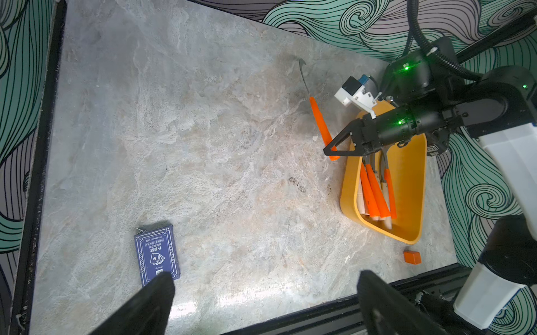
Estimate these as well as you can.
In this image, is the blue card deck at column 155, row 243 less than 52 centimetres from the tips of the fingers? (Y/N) Y
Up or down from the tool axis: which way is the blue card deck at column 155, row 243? down
